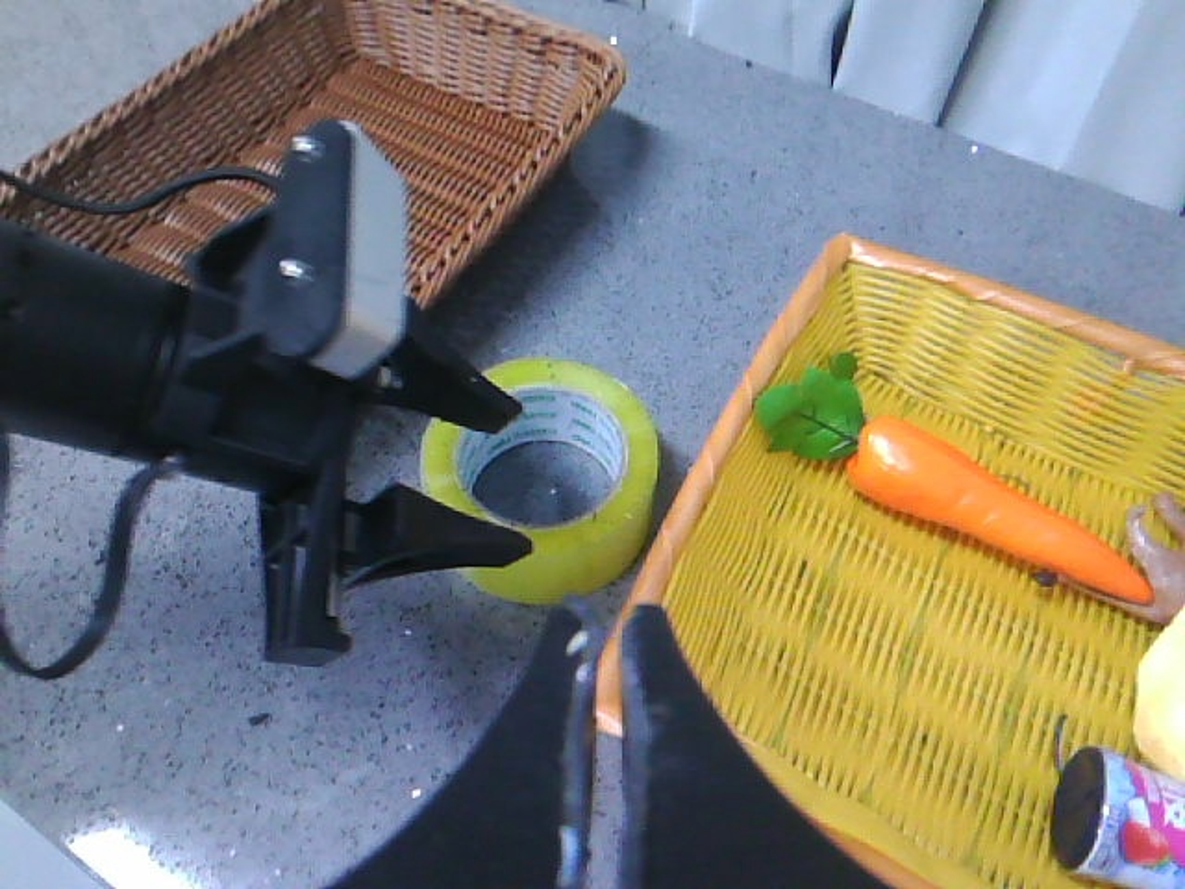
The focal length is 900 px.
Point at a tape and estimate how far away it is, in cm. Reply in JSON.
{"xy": [574, 406], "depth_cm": 44.3}
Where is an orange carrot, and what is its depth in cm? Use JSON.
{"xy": [902, 467], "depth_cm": 41.7}
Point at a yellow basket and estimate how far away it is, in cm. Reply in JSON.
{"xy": [895, 667], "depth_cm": 40.1}
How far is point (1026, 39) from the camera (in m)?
0.563
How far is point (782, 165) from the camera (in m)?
0.595
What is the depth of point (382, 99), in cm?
60.5
